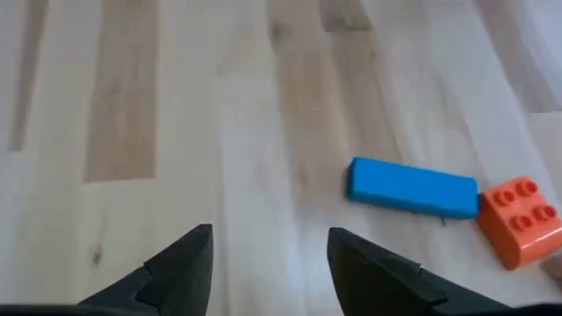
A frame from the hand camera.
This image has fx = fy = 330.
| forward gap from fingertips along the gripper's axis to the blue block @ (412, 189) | 8.8cm |
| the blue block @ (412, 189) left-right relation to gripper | right |
